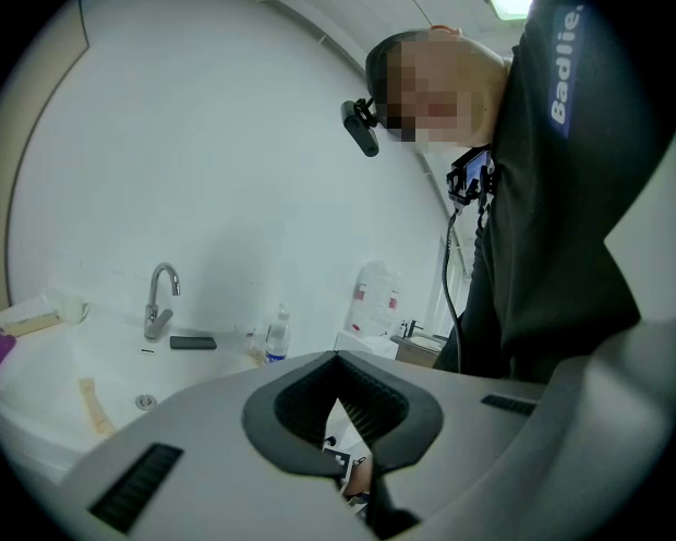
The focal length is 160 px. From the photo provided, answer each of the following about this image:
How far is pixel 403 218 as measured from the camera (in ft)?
4.891

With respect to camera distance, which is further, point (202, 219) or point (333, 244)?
point (333, 244)

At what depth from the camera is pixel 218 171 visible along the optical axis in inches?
18.56

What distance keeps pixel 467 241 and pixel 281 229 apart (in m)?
4.463

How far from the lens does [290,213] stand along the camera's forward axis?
70.9cm

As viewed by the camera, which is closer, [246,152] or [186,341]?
[186,341]

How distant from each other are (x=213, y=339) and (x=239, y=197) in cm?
53.8

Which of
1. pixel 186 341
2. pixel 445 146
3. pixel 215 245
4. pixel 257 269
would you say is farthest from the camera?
pixel 445 146

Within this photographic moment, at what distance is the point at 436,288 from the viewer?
8.098 ft

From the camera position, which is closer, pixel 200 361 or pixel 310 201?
pixel 200 361

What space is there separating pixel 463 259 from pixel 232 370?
506.8cm

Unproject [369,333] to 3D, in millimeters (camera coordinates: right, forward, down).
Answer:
(201, 1010, 405)

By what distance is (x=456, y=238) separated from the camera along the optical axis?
3.398 meters

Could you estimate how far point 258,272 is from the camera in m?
0.633

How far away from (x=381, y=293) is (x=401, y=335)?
105.4 cm

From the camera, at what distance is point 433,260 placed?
7.218 ft

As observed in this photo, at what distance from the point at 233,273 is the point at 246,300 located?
123 millimetres

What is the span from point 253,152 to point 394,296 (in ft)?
3.602

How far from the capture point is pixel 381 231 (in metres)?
1.241

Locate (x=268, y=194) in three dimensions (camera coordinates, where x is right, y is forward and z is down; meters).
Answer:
(-0.289, 0.625, -0.319)

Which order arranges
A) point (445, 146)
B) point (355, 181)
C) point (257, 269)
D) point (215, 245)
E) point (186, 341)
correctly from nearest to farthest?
point (186, 341) < point (215, 245) < point (257, 269) < point (355, 181) < point (445, 146)

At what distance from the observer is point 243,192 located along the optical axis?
0.551 metres

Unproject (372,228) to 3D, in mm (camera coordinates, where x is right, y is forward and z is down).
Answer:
(249, 1162, -305)
